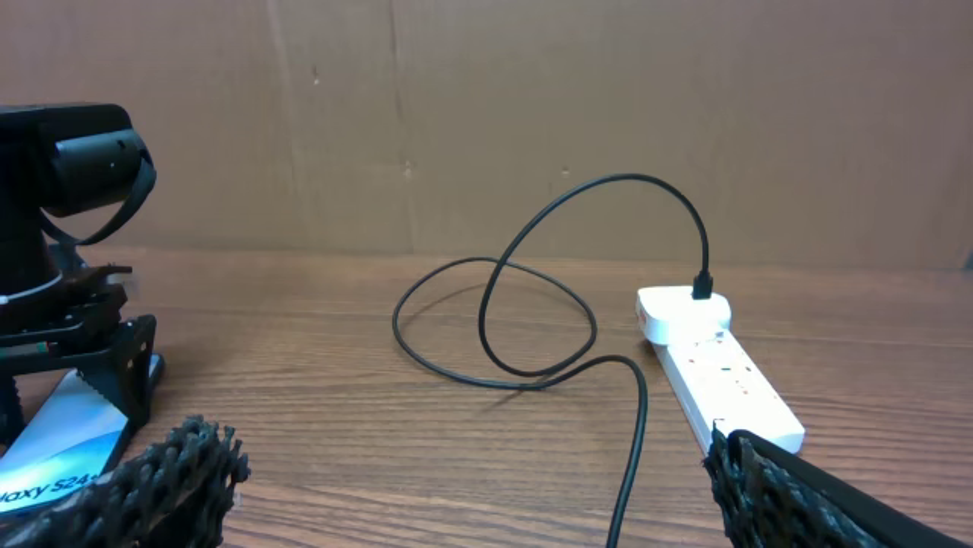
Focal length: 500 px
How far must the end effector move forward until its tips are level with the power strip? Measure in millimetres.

approximately 209mm

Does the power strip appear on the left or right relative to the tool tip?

right

